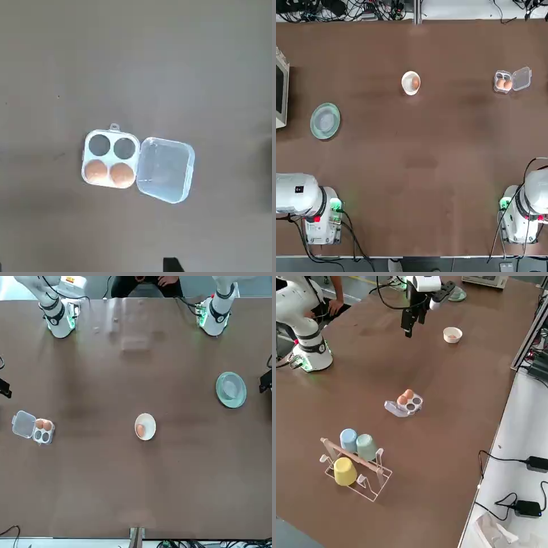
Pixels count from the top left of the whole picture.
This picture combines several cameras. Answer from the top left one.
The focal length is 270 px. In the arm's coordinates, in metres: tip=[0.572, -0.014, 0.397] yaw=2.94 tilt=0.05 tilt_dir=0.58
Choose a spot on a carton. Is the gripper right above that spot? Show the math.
Carton: at (111, 157)
Going straight down, the gripper lands at: (102, 165)
Gap right in the image ≈ 0.016 m
Gap up in the image ≈ 0.013 m
Image right, in the arm's axes = (cos(yaw), sin(yaw)) = (cos(2.94), sin(2.94)) = (-0.980, 0.200)
Image up, in the arm's axes = (-sin(yaw), cos(yaw)) = (-0.200, -0.980)
Move = gap right · image right + gap up · image up = 0.016 · (-0.980, 0.200) + 0.013 · (-0.200, -0.980) = (-0.018, -0.010) m
Target = tip + move = (0.572, -0.014) + (-0.018, -0.010) = (0.554, -0.024) m
Length of the move = √((-0.018)² + (-0.010)²) = 0.021 m
Lined up (within 0.02 m)? 0.021 ≥ 0.02, so no
